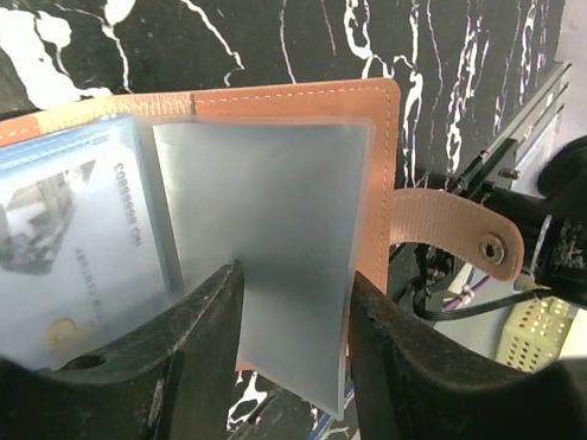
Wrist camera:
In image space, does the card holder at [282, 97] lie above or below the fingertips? Above.
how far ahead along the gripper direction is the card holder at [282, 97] Approximately 0.03 metres.
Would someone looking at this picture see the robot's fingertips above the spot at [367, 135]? No.
